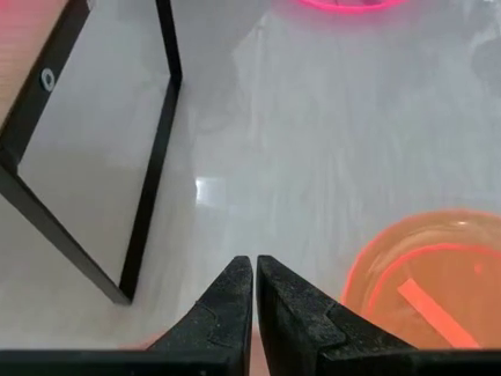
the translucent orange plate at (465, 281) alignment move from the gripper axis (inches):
right: 5.6, then down: 2.5
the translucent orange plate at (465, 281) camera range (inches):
9.1
